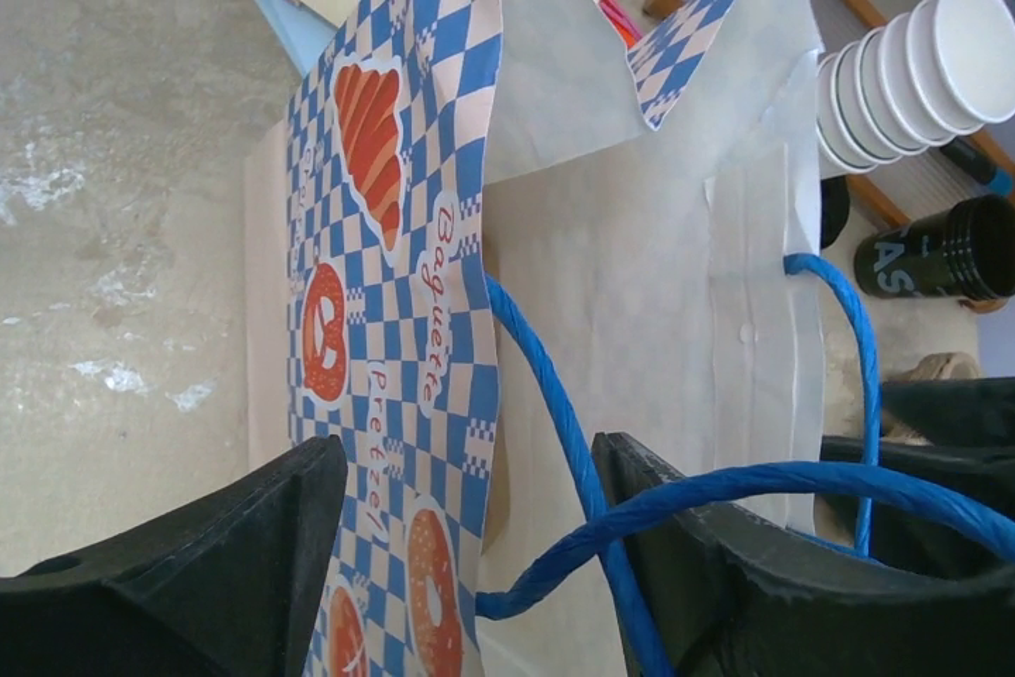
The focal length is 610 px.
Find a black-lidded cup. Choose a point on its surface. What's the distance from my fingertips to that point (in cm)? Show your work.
Where the fingertips would meet: at (470, 447), depth ~ 14.8 cm
Black-lidded cup: at (956, 254), depth ~ 49.3 cm
Forward = object depth - fingertip depth = 49.3 - 14.8 = 34.5 cm
Right of the fingertips ~ 38.1 cm
Down from the fingertips ~ -9.9 cm
Distance = sqrt(forward**2 + right**2 + down**2) = sqrt(34.5**2 + 38.1**2 + (-9.9)**2) = 52.3 cm
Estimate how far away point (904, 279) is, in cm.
54.2
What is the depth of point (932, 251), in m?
0.51
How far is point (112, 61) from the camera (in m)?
0.34
